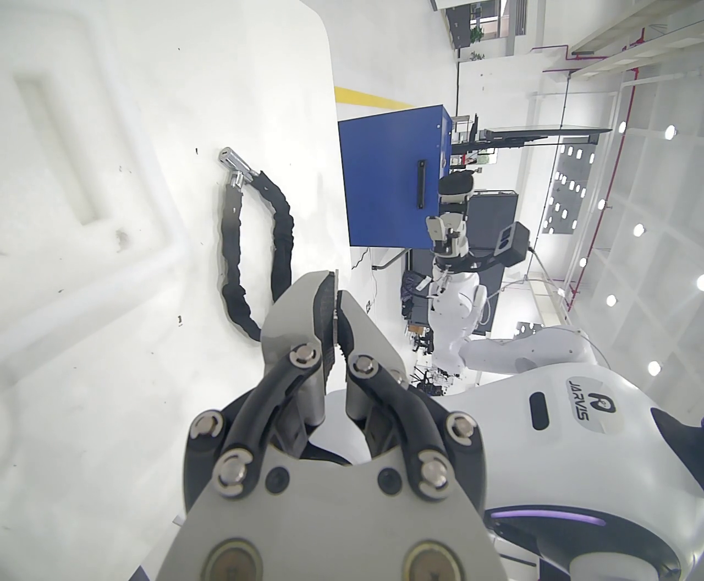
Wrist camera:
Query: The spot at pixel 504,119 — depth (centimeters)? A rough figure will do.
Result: 532 cm
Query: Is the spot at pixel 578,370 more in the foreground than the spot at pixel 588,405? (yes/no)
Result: no
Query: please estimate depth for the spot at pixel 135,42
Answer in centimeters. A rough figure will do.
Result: 21 cm
